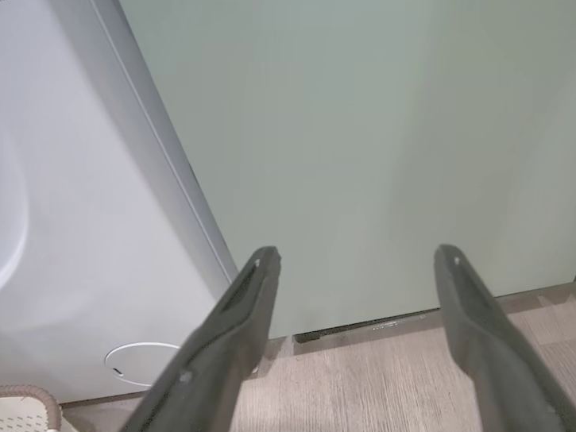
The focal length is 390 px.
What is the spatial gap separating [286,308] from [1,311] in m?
0.30

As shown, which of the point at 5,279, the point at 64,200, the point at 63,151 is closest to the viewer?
the point at 63,151

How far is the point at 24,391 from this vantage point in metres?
0.47

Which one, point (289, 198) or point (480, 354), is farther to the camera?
point (289, 198)

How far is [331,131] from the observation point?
333 mm

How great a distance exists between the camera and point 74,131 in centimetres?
31.8

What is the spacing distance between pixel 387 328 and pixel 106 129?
47.4cm

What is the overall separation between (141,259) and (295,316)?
0.20 metres

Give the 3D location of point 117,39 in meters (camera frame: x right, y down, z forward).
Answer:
(-0.116, -0.123, 0.294)

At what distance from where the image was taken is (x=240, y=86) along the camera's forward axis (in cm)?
31.0

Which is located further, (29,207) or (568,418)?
(29,207)

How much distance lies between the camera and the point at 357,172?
1.183 ft

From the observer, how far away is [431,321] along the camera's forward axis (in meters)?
0.59

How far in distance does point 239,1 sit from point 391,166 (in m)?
0.18

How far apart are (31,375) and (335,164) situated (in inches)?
18.89

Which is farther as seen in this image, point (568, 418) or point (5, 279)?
point (5, 279)

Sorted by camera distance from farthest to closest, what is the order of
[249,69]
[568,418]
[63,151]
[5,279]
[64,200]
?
[5,279], [64,200], [63,151], [249,69], [568,418]

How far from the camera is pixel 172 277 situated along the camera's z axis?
1.390 feet

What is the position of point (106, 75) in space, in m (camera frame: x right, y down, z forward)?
(-0.126, -0.099, 0.300)

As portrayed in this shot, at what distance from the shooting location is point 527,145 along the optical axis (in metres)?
0.34

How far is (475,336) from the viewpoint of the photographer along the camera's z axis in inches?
2.89

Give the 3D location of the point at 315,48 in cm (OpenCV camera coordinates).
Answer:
(2.1, -12.4, 29.0)

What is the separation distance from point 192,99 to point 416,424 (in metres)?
0.46
